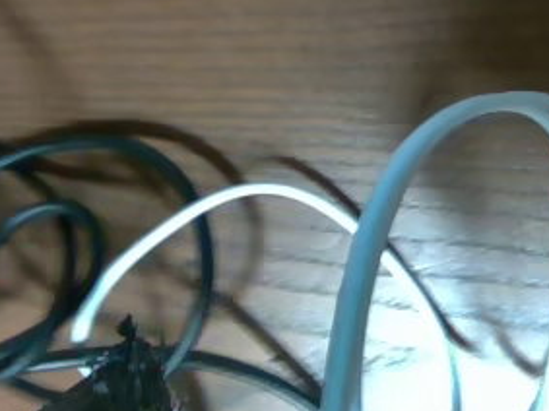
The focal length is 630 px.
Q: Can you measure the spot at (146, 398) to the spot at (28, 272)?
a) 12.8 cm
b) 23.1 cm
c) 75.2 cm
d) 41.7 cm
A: a)
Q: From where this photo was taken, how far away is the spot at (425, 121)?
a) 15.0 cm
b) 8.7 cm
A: a)
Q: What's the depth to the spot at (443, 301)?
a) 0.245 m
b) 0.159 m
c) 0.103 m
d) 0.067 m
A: b)
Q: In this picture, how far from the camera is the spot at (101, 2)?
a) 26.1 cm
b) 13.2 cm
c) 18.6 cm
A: c)
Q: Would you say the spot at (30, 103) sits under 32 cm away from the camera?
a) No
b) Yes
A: b)
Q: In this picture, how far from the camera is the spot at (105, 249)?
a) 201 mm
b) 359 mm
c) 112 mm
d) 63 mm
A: a)
